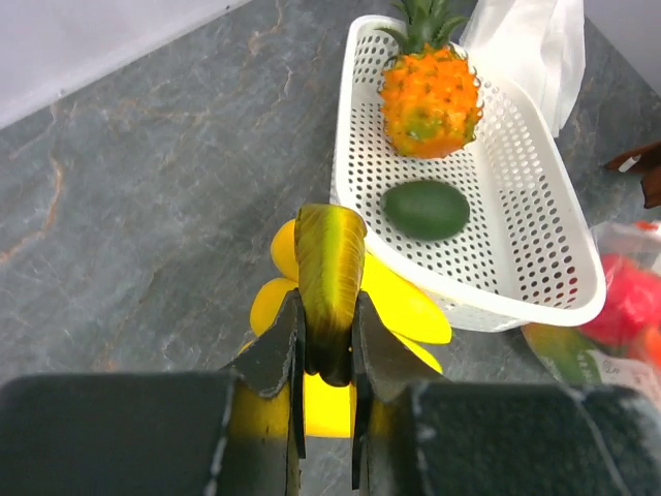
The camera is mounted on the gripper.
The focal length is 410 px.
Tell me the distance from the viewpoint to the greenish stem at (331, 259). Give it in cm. Approximately 12.4 cm
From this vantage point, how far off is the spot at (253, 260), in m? Approximately 0.436 m
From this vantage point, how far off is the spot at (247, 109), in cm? Approximately 47.7 cm
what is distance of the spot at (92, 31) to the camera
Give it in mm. Approximately 414 mm
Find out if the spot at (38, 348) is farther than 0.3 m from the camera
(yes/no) Yes
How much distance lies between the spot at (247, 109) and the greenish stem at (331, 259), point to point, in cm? Approximately 40.5 cm
